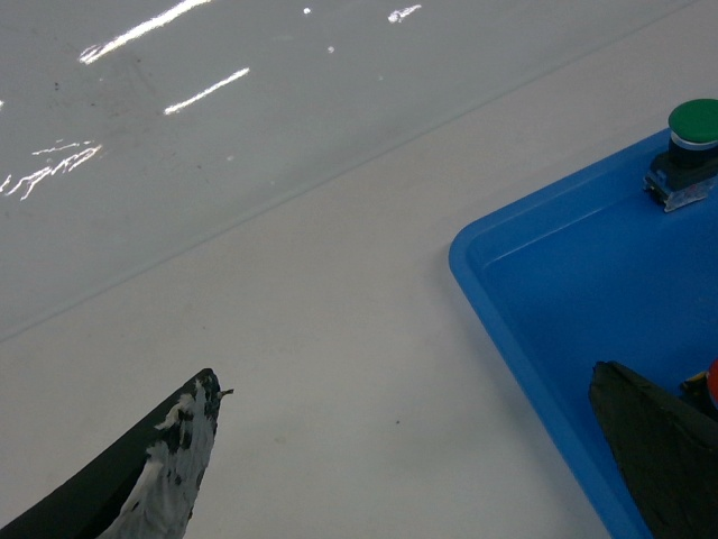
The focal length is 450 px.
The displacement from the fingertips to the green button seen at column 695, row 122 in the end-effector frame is 20.1 cm to the right, 1.1 cm up and 22.3 cm forward.
